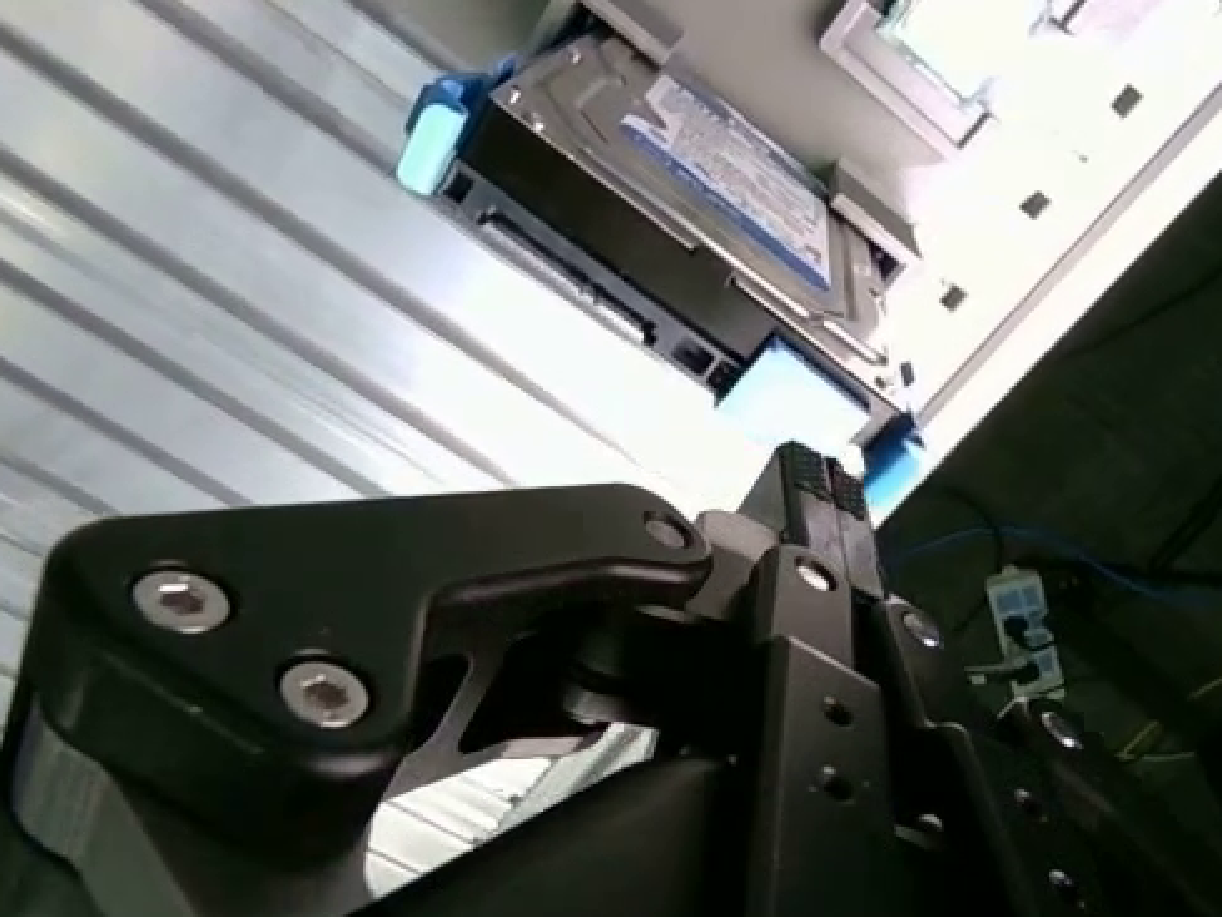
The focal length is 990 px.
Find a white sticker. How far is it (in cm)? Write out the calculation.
Pixel: (702, 139)
Edges: (647, 97), (830, 245)
Span in the image = sqrt((830 - 647)^2 + (245 - 97)^2) = 235 px
Real span ≈ 5.8 cm
Distance from the camera = focal length * real span / span in the image = 990 * 5.8 / 235 = 24.4 cm
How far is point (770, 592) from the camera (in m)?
0.114
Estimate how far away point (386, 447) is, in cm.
39.1
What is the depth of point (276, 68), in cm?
31.7
